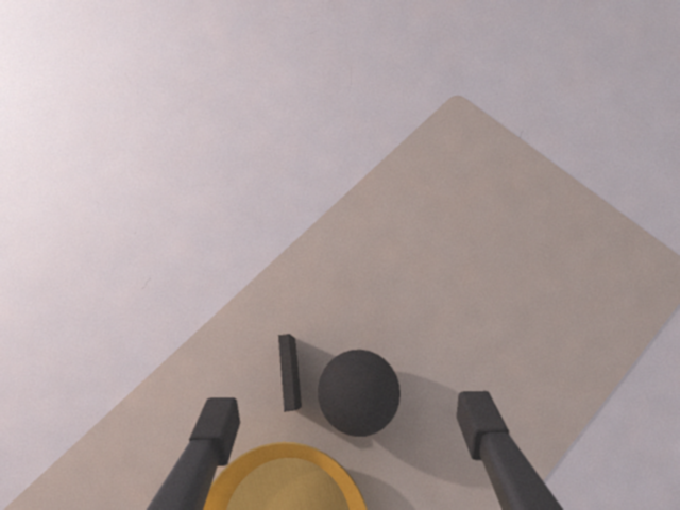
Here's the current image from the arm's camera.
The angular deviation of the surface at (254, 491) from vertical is 90°.
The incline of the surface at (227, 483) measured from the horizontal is 59°.
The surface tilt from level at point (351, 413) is 29°.
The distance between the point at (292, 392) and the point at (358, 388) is 5 cm.
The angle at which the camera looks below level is 72°.
